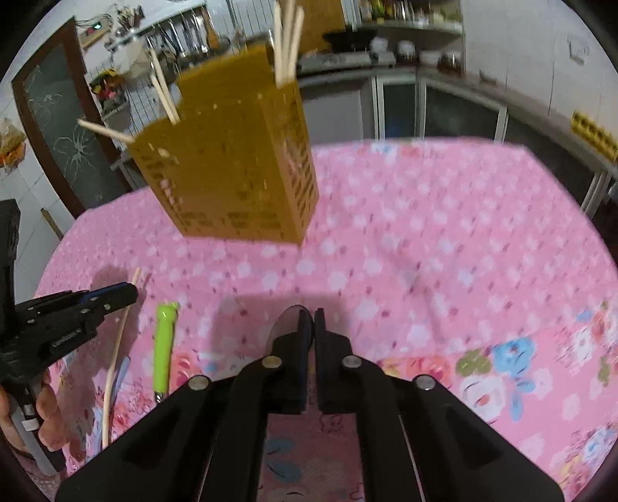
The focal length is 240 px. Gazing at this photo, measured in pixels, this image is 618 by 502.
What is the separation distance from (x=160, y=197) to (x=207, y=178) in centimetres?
7.5

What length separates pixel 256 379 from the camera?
0.221ft

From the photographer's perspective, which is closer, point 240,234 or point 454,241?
point 454,241

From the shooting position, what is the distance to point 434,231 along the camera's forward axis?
178mm

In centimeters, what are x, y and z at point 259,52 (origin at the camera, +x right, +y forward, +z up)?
(-4.1, 14.1, 16.6)

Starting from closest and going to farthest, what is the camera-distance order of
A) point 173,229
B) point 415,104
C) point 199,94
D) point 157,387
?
point 157,387 < point 199,94 < point 173,229 < point 415,104

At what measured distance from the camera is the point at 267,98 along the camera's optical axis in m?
0.115

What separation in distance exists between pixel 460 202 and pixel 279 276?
7.29 inches

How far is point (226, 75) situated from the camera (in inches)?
6.30

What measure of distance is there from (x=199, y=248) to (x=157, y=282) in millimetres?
55

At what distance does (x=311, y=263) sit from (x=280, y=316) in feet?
0.160

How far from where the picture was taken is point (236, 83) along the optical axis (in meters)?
0.166

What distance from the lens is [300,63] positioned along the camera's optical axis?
0.776 m

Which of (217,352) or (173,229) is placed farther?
(173,229)

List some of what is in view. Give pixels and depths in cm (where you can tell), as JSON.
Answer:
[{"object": "metal spoon", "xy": [288, 321]}, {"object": "pink cloth", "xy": [425, 251], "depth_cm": 16.8}]

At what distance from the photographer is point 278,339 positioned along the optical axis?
0.307ft

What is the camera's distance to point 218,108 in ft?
0.390

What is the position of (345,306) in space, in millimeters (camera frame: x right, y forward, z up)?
(23, 152, -34)
